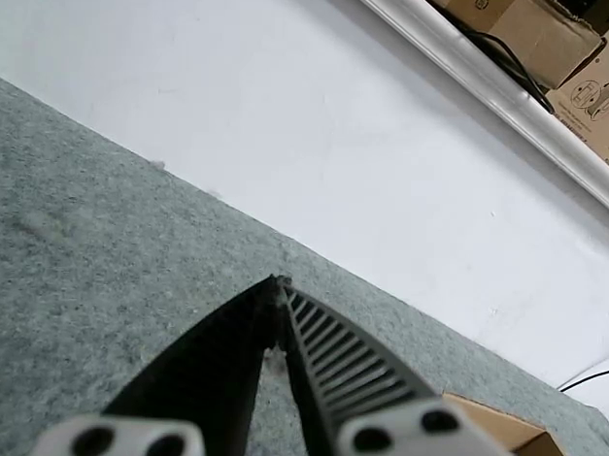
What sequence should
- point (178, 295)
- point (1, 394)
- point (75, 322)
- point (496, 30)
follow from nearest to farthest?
point (1, 394) < point (75, 322) < point (178, 295) < point (496, 30)

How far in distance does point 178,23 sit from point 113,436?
37.9 cm

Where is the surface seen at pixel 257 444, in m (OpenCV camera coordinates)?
(-0.027, 0.126, 0.255)

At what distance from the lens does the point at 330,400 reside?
8.6cm

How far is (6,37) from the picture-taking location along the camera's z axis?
1.211 feet

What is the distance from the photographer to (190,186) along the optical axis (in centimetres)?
44.3

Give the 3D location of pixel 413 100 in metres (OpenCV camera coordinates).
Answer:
(0.106, -0.125, 0.428)

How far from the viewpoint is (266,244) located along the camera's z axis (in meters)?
0.45

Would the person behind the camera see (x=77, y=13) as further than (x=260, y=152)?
No

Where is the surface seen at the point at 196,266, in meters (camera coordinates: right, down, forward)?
(-0.086, 0.031, 0.350)

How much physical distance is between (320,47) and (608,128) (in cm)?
30.0

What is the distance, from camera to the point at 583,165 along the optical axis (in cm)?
45.7

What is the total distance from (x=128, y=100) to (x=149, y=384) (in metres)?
0.37

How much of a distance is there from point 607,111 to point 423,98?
18.3cm

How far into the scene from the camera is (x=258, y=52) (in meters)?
0.39

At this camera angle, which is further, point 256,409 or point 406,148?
point 406,148

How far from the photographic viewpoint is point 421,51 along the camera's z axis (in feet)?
1.33

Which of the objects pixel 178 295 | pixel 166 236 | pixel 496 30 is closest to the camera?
pixel 178 295

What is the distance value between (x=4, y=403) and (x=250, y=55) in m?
0.32

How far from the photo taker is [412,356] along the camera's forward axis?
45.8cm

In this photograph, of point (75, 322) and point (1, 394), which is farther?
point (75, 322)

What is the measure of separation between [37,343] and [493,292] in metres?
0.51

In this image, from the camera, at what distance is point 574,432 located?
575 millimetres
